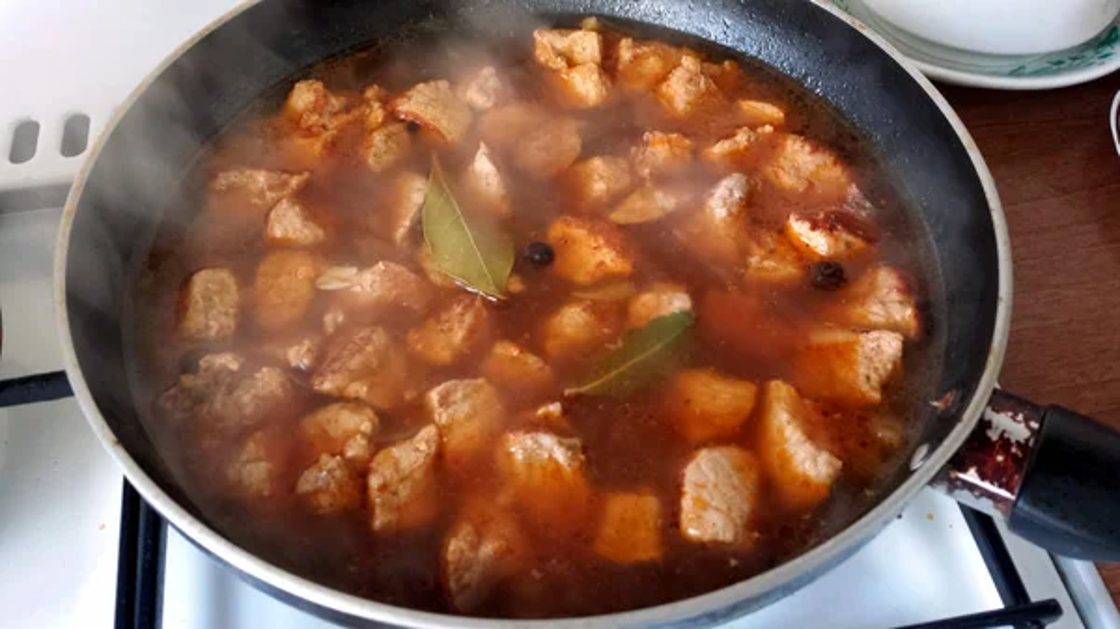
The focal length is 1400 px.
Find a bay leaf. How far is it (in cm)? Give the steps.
Pixel: (463, 241)
Edges: (428, 181), (504, 295)
Span in the image = √((504 - 428)² + (295 - 181)²) = 137 px
Real span ≈ 4.3 cm
Distance = focal length × real span / span in the image = 1400 × 4.3 / 137 = 43.9 cm
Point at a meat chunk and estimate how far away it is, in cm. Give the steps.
Pixel: (794, 448)
Edges: (771, 381), (812, 506)
Span in the image = √((812 - 771)² + (506 - 381)²) = 132 px
Real span ≈ 3.8 cm
Distance = focal length × real span / span in the image = 1400 × 3.8 / 132 = 40.3 cm
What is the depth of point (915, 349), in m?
0.43
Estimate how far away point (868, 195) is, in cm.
46.7
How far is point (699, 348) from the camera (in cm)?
42.3
